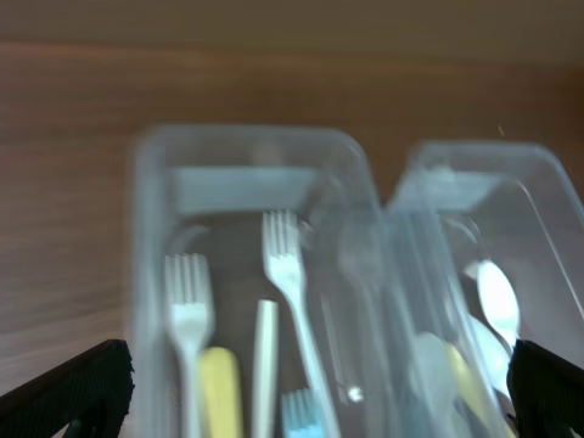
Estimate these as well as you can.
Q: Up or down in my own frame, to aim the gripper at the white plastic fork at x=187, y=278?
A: down
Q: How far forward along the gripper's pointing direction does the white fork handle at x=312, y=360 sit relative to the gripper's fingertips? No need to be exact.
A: 133mm
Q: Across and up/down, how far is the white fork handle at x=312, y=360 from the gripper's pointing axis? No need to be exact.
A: 6mm to the left / 137mm down
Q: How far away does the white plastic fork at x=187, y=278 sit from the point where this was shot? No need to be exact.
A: 273mm
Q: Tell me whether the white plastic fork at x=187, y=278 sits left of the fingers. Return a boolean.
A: true
